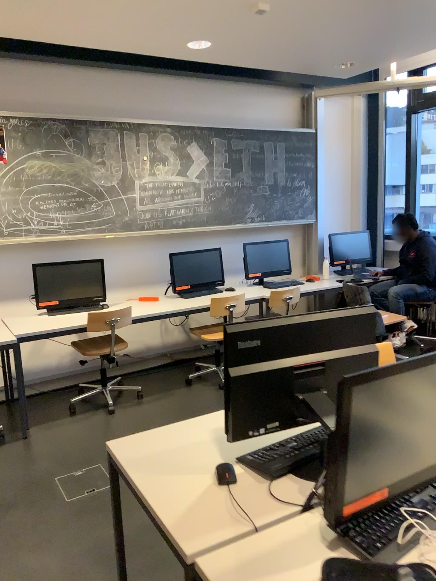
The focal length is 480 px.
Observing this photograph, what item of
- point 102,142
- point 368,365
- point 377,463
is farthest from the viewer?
point 102,142

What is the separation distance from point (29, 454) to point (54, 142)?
248 cm

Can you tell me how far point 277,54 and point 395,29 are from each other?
97cm

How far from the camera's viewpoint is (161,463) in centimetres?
159

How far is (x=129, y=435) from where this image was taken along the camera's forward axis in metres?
1.79

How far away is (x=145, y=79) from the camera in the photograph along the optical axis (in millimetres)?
4668

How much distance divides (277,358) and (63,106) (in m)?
3.63

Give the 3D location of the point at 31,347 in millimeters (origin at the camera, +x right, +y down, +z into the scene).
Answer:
(-1715, 585, 4477)

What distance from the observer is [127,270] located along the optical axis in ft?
15.8

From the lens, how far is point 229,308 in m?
4.20

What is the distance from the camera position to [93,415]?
147 inches

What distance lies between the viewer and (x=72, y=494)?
268 centimetres

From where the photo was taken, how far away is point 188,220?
482 cm

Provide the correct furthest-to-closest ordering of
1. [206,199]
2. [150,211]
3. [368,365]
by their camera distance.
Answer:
[206,199] > [150,211] > [368,365]

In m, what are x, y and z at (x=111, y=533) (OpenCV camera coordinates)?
(-0.51, 1.21, 2.34)

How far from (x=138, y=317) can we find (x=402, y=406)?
10.1ft

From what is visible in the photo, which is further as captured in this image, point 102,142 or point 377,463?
point 102,142

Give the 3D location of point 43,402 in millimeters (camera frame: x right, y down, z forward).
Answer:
(-1458, 987, 4055)

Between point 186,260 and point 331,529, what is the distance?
12.0 feet

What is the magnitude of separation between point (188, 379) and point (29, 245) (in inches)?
73.3

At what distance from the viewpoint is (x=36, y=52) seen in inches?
158

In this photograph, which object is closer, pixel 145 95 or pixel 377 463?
pixel 377 463

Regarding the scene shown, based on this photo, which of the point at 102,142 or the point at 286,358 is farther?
the point at 102,142
